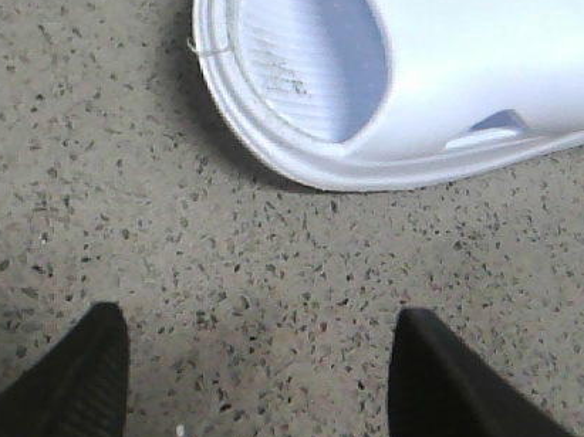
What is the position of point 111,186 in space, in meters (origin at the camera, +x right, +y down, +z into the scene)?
(-0.050, -0.009, 0.191)

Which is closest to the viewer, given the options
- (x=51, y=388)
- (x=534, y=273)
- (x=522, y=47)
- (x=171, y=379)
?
(x=51, y=388)

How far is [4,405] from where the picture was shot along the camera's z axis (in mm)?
81

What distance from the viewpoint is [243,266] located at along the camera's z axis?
0.202m

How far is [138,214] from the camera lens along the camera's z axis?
192 mm

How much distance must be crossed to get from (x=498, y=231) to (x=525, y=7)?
83mm

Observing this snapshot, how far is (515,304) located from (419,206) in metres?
0.047

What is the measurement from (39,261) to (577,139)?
203 mm

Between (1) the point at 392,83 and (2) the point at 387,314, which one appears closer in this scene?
(1) the point at 392,83

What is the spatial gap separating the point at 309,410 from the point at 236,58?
0.098 metres

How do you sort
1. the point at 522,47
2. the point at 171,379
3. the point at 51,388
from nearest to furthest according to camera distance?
the point at 51,388
the point at 171,379
the point at 522,47

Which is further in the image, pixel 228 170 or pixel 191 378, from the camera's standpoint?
pixel 228 170

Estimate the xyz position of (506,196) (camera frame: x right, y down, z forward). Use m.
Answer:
(0.079, -0.008, 0.263)

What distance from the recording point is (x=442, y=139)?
21.0 cm

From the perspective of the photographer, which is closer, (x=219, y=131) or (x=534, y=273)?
(x=219, y=131)

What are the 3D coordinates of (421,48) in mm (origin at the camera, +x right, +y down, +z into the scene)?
(36, -47, 192)

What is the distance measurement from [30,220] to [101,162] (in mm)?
25

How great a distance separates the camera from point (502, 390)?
3.61 inches

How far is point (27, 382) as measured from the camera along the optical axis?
0.086 meters

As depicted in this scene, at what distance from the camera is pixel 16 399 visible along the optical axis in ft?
0.268

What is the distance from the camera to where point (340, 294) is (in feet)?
0.703

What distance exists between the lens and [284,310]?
20.4 cm

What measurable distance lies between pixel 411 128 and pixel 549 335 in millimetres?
99
